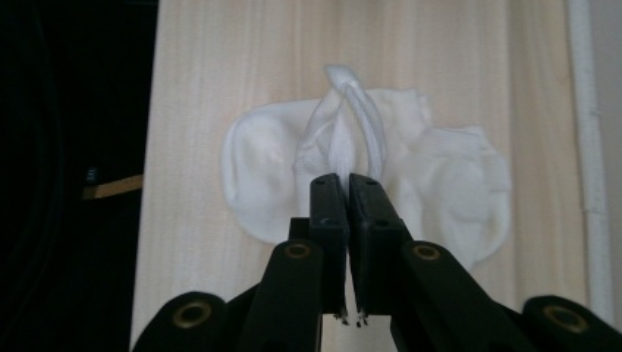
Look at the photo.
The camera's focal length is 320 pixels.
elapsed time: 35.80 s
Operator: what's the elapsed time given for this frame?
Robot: The elapsed time is 35.80 s.
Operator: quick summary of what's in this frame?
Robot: A black two-fingered gripper is pinching soft white fabric on a light wood-grain surface, with a dark area on the left.
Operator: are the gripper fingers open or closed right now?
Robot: They're nearly closed, with only a narrow gap between them.
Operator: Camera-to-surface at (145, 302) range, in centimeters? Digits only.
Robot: 16.7
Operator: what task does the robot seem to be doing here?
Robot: It seems to be grasping or picking up a piece of white fabric.
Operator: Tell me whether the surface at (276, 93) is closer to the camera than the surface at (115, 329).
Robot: Yes
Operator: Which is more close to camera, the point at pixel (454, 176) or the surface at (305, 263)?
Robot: surface at (305, 263)
